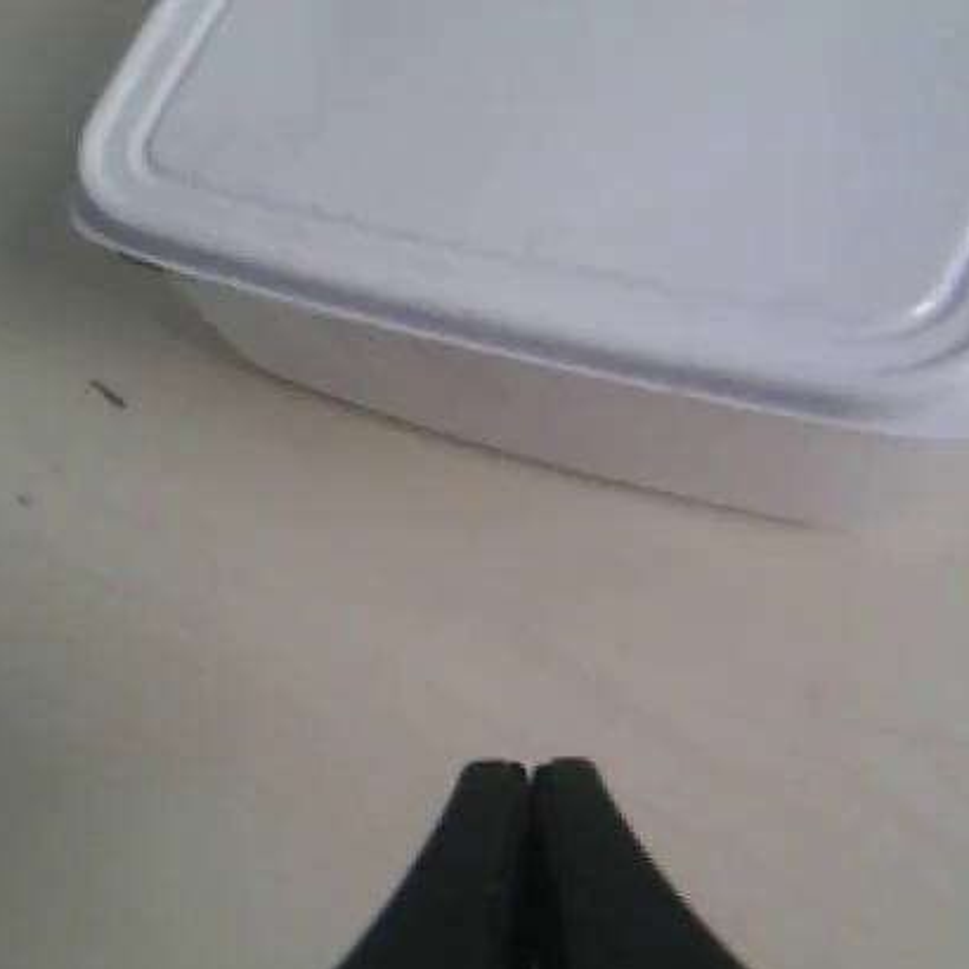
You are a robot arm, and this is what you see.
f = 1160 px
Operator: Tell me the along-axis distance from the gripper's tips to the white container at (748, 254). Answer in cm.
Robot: ~9 centimetres
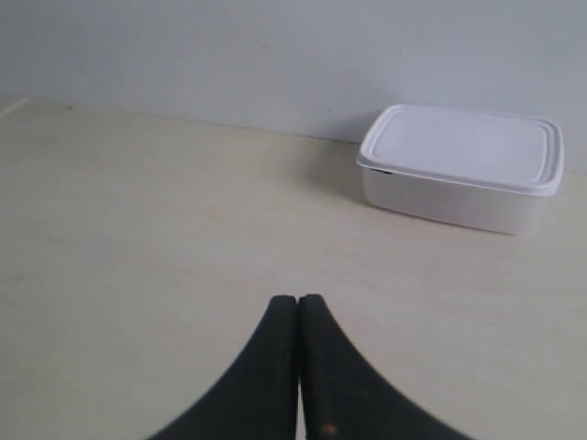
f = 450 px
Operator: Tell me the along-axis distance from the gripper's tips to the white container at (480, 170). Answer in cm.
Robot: ~30 centimetres
